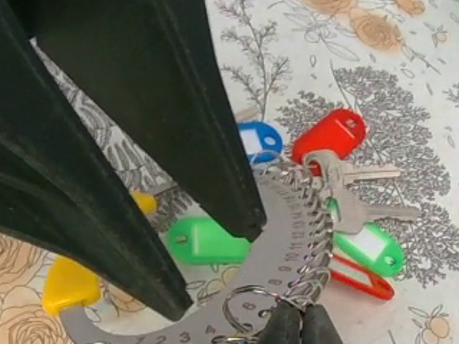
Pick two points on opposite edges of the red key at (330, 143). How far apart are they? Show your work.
Physical size ≈ 2.2 cm
Opposite edges: (316, 124), (342, 158)
Size in the image = √((342 − 316)² + (158 − 124)²) = 43 px
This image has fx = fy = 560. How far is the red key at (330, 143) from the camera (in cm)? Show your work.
Depth = focal length × physical size ÷ size in the image = 560 × 2.2 ÷ 43 = 28.7 cm
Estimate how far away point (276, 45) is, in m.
0.30
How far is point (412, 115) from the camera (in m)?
0.31
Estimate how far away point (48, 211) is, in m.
0.12
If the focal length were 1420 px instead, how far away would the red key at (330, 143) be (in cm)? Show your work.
Depth = focal length × physical size ÷ size in the image = 1420 × 2.2 ÷ 43 = 72.7 cm
